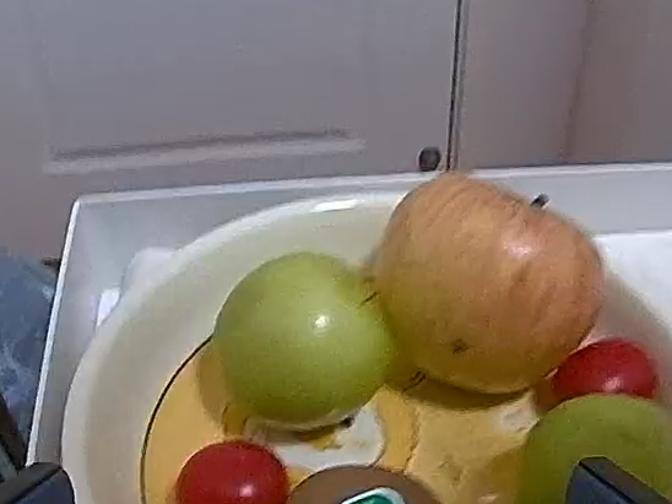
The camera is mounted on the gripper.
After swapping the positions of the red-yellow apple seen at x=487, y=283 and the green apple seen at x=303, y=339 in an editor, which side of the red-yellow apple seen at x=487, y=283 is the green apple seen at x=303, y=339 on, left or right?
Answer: Right
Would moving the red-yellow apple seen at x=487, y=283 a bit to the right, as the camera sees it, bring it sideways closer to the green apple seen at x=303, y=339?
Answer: No
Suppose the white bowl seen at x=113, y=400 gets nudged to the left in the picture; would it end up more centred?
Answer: No
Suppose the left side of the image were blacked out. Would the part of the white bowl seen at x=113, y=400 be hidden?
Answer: Yes
